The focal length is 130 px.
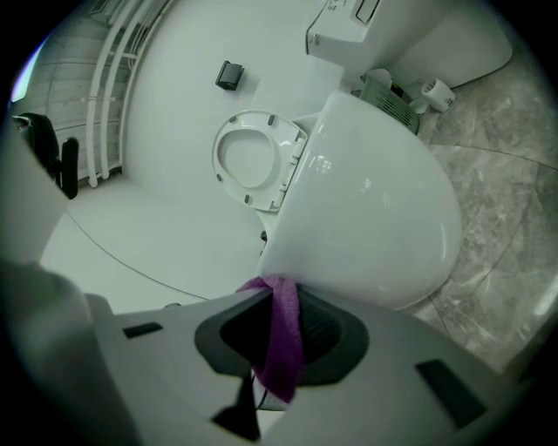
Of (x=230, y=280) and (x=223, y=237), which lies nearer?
(x=230, y=280)

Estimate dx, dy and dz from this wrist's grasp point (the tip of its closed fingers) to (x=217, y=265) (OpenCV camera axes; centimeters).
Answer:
(-42.1, 22.1, 67.5)

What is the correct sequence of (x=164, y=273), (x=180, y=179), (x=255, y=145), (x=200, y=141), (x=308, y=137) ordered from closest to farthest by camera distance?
(x=308, y=137) < (x=255, y=145) < (x=164, y=273) < (x=200, y=141) < (x=180, y=179)

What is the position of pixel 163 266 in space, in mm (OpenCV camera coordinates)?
(-711, 261, 601)

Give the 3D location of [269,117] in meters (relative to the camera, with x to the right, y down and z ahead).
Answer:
(-0.049, -0.369, 0.388)

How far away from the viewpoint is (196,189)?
0.990 m

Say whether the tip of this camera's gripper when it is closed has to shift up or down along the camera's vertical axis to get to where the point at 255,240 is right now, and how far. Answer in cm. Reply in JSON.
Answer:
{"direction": "down", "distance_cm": 10.1}

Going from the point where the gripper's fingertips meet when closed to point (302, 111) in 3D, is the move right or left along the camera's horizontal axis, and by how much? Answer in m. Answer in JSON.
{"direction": "right", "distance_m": 0.120}

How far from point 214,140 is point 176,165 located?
28.95 inches

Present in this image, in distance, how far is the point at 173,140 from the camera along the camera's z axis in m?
0.812

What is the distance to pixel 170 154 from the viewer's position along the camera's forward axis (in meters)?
0.871

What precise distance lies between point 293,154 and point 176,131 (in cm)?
110.6

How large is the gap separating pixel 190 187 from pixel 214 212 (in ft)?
1.003

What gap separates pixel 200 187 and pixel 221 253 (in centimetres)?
58.4

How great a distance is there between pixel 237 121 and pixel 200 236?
83.0 centimetres

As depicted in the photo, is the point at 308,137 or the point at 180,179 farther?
the point at 180,179

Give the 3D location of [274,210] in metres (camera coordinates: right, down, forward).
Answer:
(-0.038, -0.050, 0.517)

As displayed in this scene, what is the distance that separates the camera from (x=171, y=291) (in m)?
0.525

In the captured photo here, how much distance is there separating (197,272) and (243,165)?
662mm

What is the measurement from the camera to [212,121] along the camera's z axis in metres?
0.728

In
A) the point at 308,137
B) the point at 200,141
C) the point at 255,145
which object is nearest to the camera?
the point at 308,137

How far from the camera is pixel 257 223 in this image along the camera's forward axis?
104.1 centimetres

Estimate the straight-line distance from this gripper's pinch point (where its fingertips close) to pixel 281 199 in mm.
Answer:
408

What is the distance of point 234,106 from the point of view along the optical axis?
2.205ft

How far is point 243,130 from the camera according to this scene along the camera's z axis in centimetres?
44.8

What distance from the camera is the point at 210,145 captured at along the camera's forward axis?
0.812m
